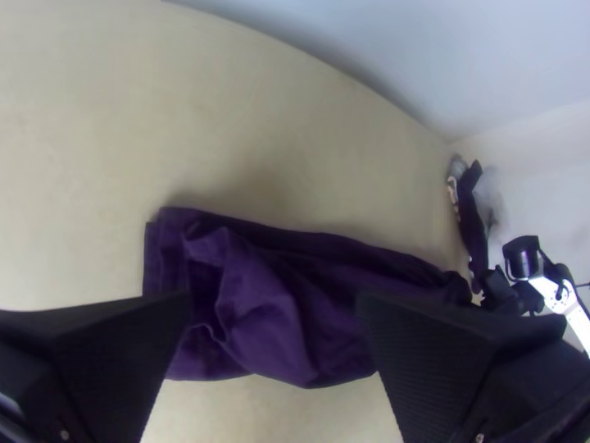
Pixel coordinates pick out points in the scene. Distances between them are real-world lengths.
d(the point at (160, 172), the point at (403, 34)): 61.1 cm
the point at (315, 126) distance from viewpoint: 34.8 cm
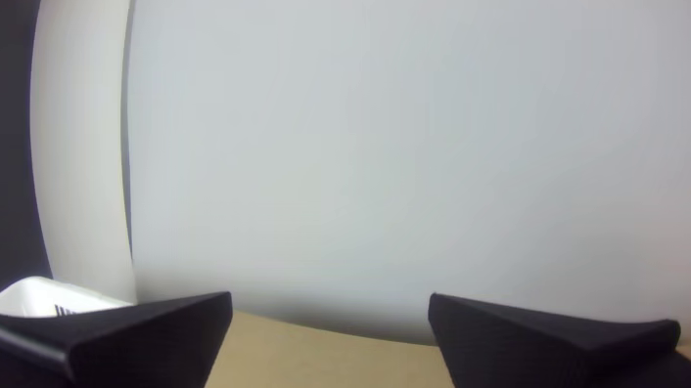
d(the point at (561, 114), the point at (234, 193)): 65.7 cm
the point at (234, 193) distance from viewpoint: 67.2 cm
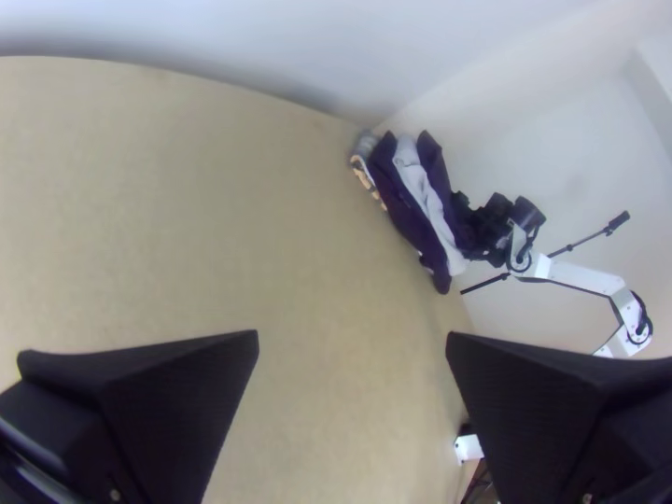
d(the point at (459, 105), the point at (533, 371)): 125.3 cm
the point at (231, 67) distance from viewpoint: 57.7 cm
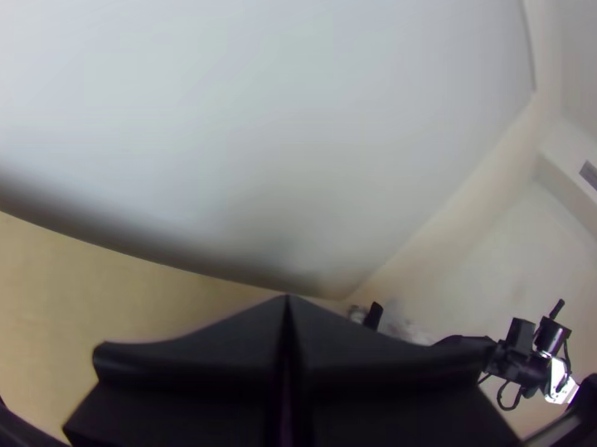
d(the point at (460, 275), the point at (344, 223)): 133.4 cm
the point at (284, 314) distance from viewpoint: 8.0 cm
